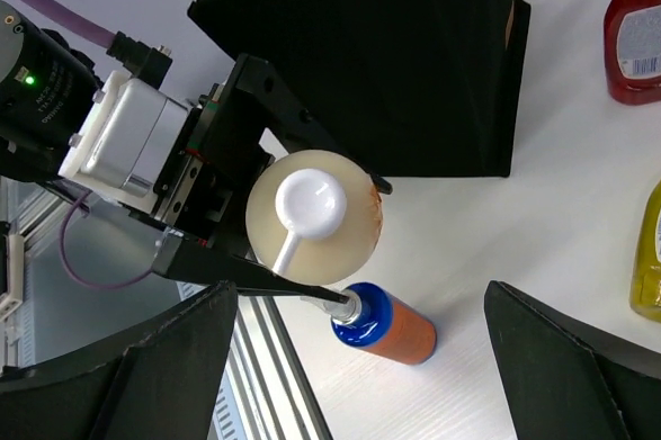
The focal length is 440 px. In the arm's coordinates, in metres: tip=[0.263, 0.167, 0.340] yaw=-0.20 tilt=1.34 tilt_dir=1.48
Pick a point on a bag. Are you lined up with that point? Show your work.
Bag: at (383, 48)
Going straight down, the gripper lands at: (510, 390)
Gap right in the picture ≈ -0.031 m
Gap up in the picture ≈ 0.242 m
Picture right, in the arm's axes = (cos(yaw), sin(yaw)) = (cos(-0.20), sin(-0.20)) = (0.980, -0.199)
Picture up, in the arm's axes = (-sin(yaw), cos(yaw)) = (0.199, 0.980)
Move = gap right · picture right + gap up · picture up = -0.031 · (0.980, -0.199) + 0.242 · (0.199, 0.980) = (0.018, 0.243) m
Goal = tip + move = (0.263, 0.167) + (0.018, 0.243) = (0.281, 0.410) m
Distance to move = √(0.018² + 0.243²) = 0.244 m
Lined up (within 0.02 m)? 0.244 ≥ 0.02, so no
